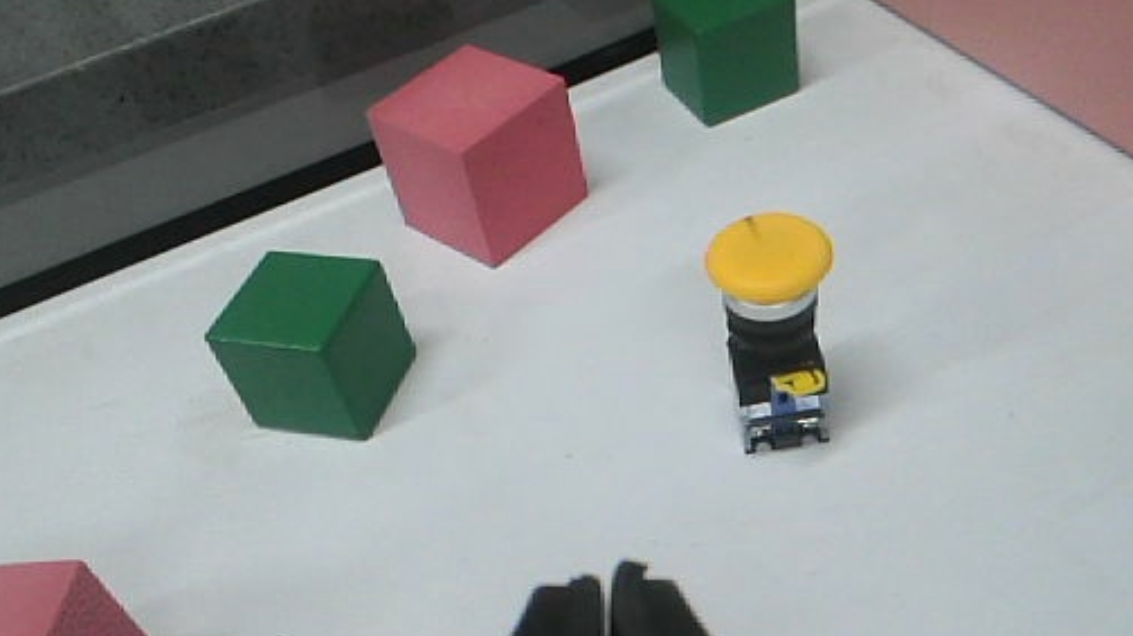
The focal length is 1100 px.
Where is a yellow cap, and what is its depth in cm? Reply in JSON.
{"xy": [767, 257], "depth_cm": 32.8}
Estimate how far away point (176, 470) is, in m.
0.42
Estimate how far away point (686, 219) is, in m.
0.47
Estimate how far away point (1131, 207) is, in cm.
42.3
